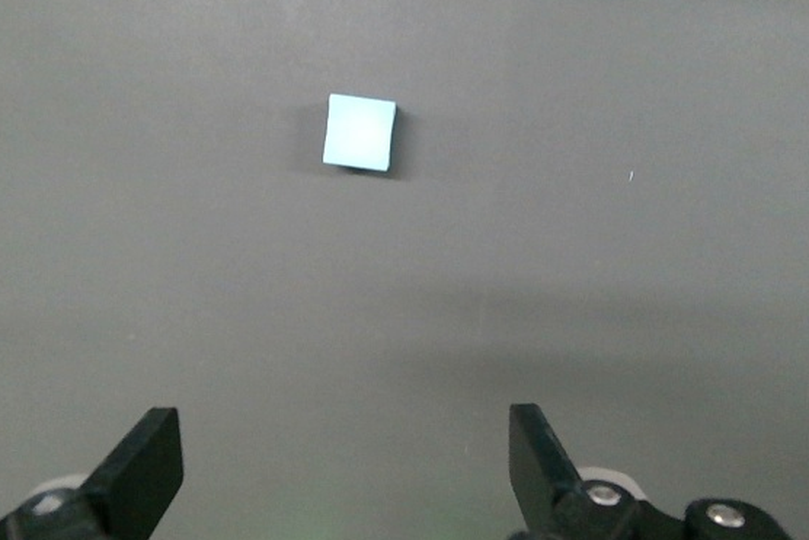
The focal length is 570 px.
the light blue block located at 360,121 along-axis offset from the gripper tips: 351 mm
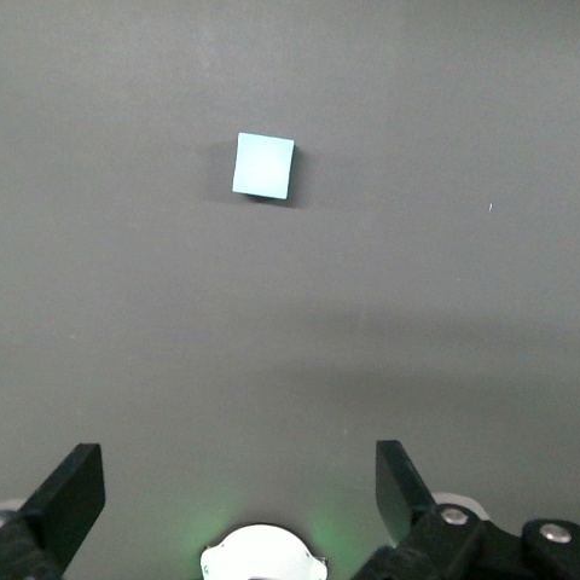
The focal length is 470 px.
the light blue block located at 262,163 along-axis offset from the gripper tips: 346 mm
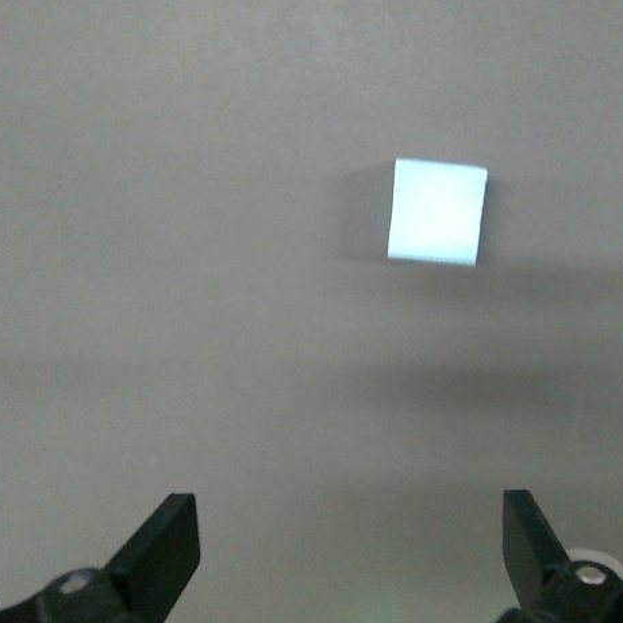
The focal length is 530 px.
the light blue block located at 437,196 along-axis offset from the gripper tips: 182 mm
